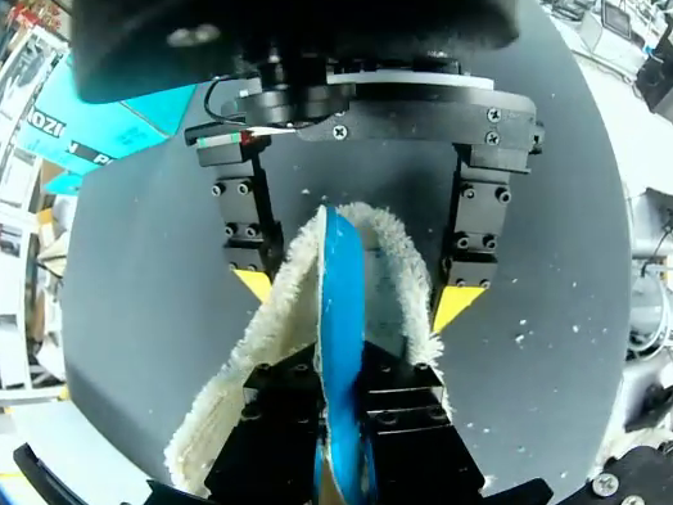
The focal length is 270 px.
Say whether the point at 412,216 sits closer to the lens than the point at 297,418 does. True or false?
False

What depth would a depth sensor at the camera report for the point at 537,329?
12.6 cm.

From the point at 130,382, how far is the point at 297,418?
Straight line: 25.3 cm.

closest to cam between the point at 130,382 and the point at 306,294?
It's the point at 306,294.

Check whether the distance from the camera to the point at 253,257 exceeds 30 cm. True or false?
False

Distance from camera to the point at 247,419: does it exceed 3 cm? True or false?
True

